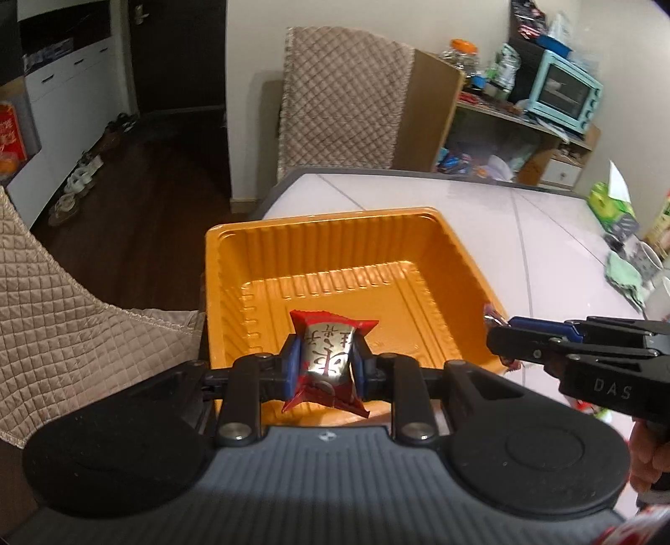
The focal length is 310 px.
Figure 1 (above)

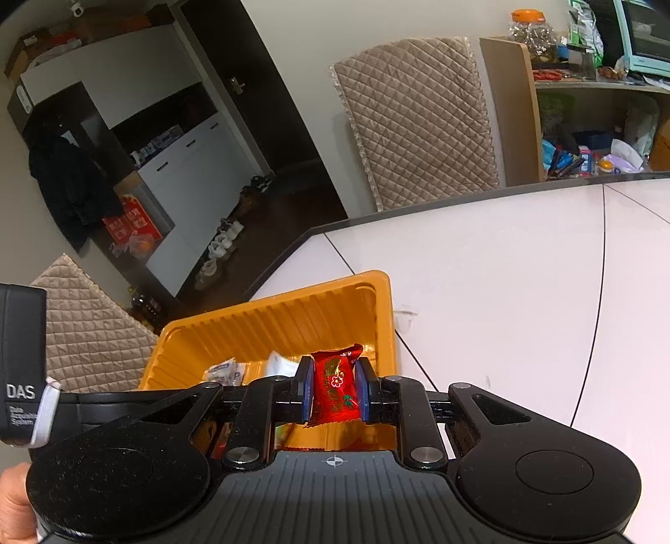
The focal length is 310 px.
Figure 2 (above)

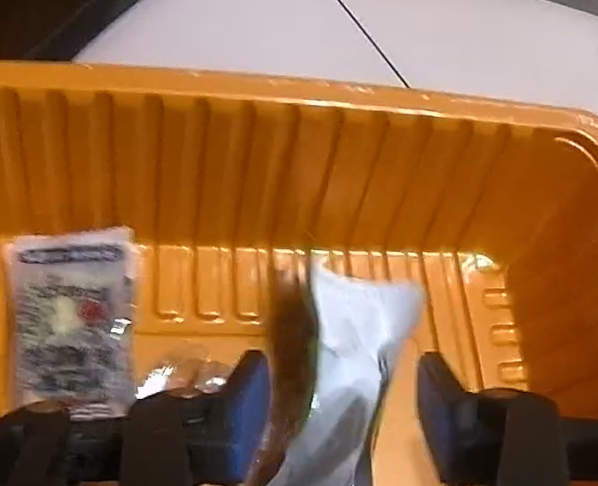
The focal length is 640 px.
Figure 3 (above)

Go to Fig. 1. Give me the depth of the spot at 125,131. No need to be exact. 2.09 m.
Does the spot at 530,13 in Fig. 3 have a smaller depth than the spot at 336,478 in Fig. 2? No.
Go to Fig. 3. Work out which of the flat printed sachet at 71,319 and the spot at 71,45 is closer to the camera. The flat printed sachet at 71,319.
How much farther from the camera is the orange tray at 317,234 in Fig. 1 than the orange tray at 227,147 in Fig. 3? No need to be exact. 0.13 m.
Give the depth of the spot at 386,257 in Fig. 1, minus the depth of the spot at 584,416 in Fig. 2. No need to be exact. 0.22 m.
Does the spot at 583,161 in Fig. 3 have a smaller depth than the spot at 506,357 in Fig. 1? No.
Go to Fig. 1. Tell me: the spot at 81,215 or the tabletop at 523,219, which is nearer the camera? The tabletop at 523,219.
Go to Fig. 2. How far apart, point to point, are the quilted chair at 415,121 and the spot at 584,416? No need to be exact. 0.91 m.
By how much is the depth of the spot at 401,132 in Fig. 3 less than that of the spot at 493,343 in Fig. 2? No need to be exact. 0.04 m.
